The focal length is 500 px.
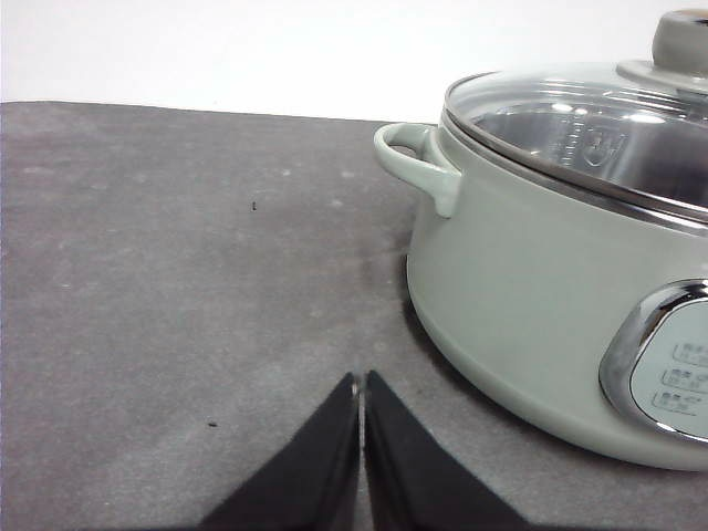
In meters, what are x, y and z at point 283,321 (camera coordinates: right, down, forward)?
(-0.055, 0.037, 0.328)

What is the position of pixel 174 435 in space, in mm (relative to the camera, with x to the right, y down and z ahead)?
(-95, 84, 248)

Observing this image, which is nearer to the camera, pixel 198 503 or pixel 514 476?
pixel 198 503

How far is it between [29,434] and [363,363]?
0.564ft

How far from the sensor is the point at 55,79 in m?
0.65

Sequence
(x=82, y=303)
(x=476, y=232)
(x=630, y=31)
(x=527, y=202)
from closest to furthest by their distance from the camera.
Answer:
(x=527, y=202) → (x=476, y=232) → (x=82, y=303) → (x=630, y=31)

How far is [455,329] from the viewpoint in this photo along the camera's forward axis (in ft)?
0.87

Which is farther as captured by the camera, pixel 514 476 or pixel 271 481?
pixel 514 476

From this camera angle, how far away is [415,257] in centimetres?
30.4

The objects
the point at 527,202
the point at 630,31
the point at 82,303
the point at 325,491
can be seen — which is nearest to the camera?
the point at 325,491

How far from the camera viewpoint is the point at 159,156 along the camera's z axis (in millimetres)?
542

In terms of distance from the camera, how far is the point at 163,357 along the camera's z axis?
29.2 cm

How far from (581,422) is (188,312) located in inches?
9.38

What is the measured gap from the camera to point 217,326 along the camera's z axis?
0.32 metres

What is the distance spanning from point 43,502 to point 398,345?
0.643 ft

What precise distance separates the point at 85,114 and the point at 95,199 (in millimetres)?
257

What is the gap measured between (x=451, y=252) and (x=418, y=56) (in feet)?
1.72

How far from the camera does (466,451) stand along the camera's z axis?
0.835 ft

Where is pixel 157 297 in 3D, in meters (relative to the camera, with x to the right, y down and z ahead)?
(-0.141, 0.022, 0.338)

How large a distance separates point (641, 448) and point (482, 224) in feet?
0.40

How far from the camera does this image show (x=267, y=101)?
2.302 ft

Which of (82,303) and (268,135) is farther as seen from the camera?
(268,135)

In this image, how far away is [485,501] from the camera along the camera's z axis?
0.07m
